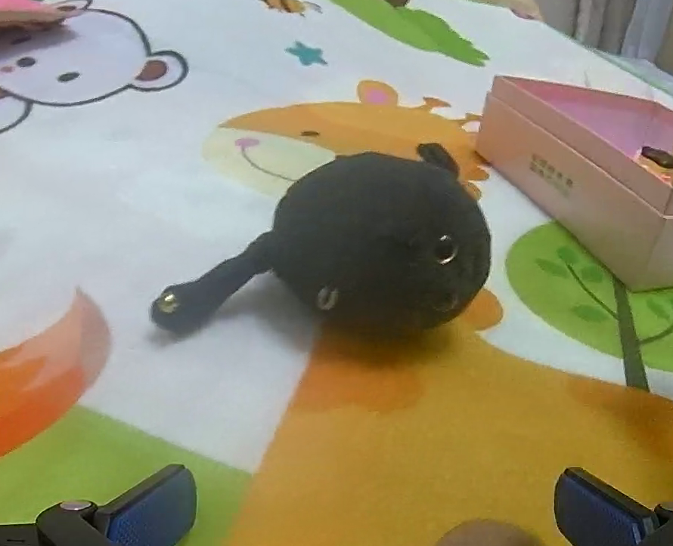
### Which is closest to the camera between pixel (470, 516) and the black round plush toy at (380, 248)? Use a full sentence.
Of pixel (470, 516) and the black round plush toy at (380, 248), the shallower in depth is pixel (470, 516).

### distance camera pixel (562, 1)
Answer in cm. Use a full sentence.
Pixel (562, 1) is at a depth of 211.8 cm.

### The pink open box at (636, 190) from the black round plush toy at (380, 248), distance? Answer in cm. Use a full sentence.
As the crow flies, the pink open box at (636, 190) to the black round plush toy at (380, 248) is 17.9 cm.

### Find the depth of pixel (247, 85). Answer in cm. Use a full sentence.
The scene depth at pixel (247, 85) is 48.0 cm.

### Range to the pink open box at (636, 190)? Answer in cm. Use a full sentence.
The depth of the pink open box at (636, 190) is 28.4 cm.

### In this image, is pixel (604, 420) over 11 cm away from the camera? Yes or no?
Yes.

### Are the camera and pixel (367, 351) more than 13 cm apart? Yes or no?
Yes.

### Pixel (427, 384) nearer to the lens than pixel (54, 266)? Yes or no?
Yes.

